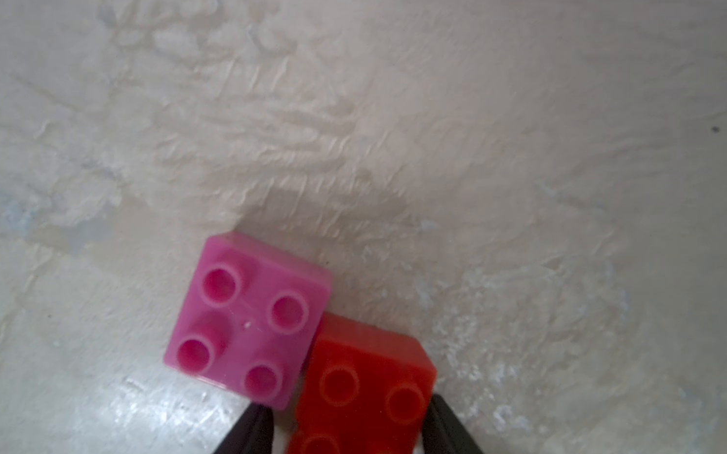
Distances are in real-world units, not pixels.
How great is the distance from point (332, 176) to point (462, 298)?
0.173 ft

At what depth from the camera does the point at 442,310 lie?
0.102 m

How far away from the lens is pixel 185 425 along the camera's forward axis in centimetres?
9.7

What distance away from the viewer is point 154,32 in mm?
90

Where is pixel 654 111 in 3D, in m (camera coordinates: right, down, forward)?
(0.089, -0.033, 0.106)

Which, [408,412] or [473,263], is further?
[473,263]

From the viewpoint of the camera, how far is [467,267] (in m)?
0.102

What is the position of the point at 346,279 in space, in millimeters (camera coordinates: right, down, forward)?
(-5, 15, 99)

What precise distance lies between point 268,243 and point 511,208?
0.074 meters

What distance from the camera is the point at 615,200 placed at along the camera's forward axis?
0.348ft

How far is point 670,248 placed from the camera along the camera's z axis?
10.9 centimetres

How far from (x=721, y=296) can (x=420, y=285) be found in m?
0.099

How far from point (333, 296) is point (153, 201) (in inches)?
2.30

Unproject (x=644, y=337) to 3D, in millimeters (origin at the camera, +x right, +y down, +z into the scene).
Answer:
(91, 34, 111)

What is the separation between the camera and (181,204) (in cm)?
9.3

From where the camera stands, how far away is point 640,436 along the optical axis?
0.113 metres

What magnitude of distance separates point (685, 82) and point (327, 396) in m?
0.135

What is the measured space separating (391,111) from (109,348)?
106 mm

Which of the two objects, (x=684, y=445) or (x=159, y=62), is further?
(x=684, y=445)

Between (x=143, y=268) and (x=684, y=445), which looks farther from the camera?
(x=684, y=445)

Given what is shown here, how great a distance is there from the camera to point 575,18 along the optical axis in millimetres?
102
